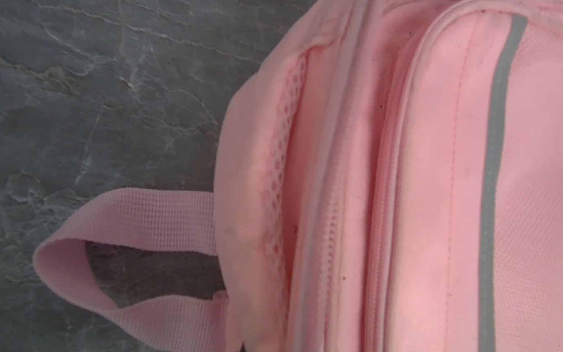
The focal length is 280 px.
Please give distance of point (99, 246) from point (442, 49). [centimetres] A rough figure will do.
about 15 cm
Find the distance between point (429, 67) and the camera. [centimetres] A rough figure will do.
about 10 cm
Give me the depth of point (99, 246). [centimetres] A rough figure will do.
about 11 cm
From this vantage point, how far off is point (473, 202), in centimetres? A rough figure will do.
about 10 cm
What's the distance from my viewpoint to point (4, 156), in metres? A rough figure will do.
about 0.10 m
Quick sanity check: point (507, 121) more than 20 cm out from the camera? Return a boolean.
false
